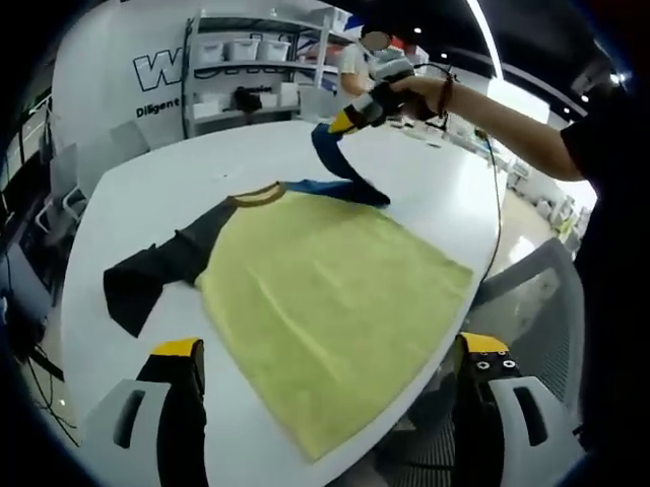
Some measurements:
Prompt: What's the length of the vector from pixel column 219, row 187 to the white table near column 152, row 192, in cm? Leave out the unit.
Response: 21

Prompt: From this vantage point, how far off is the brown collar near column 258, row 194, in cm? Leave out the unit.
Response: 43

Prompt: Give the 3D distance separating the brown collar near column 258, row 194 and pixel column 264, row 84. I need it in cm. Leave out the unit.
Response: 276

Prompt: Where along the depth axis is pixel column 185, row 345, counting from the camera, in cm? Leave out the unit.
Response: 8

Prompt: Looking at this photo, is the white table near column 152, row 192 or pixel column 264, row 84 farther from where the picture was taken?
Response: pixel column 264, row 84

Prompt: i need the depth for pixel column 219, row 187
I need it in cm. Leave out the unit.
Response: 45

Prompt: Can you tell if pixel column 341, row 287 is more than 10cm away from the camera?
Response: Yes.

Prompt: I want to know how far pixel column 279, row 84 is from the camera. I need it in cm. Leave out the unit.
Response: 194

